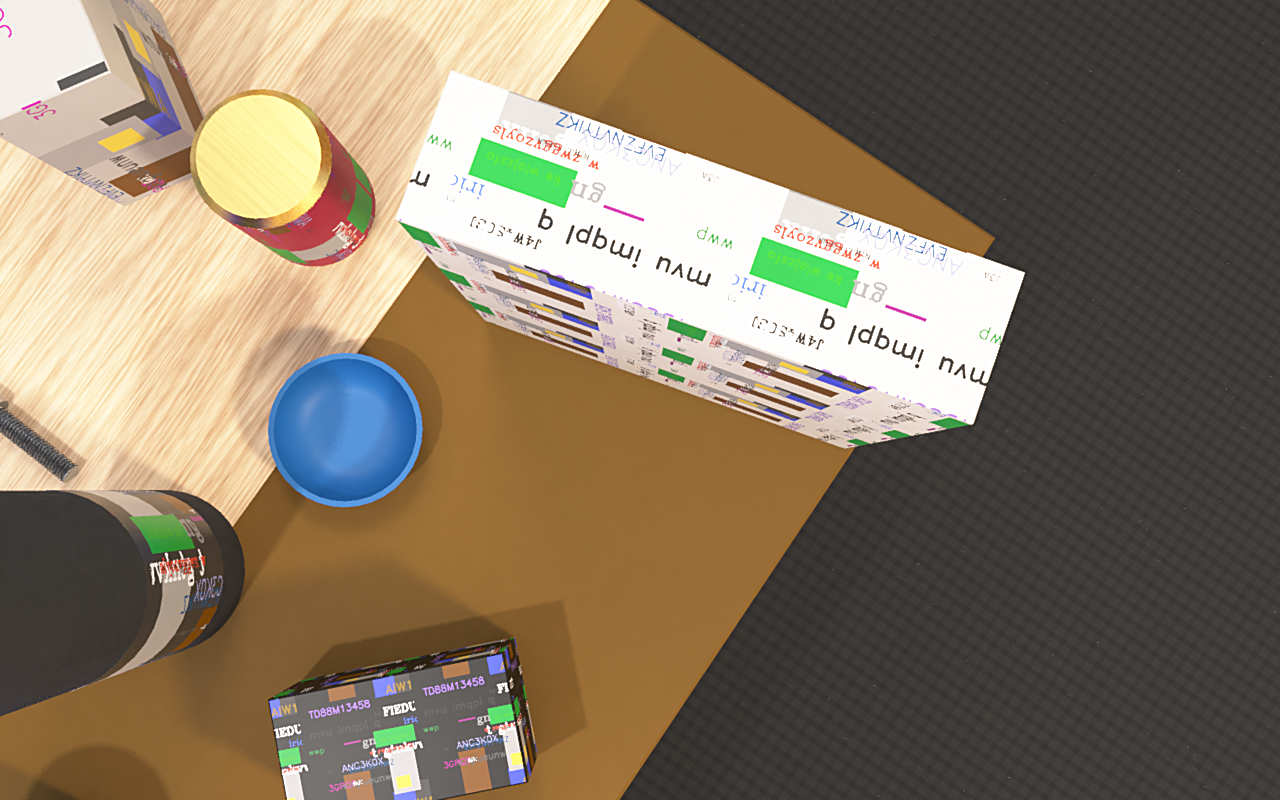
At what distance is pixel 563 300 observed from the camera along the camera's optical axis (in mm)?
547

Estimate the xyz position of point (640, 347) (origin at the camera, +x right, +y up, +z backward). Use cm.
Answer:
(0.0, 2.3, -62.1)

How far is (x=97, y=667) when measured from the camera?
585mm

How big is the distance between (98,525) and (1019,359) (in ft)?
3.425

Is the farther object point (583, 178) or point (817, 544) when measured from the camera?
point (817, 544)

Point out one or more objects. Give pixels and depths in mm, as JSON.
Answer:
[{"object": "bolt", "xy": [35, 445], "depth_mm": 756}, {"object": "can", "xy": [282, 178], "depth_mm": 656}]

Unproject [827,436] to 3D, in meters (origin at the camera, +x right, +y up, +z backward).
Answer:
(0.097, -0.019, -0.734)

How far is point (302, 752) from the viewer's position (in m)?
0.691

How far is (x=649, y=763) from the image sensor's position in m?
1.403

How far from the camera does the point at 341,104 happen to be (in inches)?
30.81

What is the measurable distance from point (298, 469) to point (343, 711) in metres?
0.137

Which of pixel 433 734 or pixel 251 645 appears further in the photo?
pixel 251 645

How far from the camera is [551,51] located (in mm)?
785

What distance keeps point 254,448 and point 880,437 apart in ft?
1.130

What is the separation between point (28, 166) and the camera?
0.780m

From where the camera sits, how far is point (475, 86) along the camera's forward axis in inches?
19.11

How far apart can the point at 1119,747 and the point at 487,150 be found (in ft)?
3.763

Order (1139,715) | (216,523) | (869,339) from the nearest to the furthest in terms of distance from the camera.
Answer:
(869,339) → (216,523) → (1139,715)
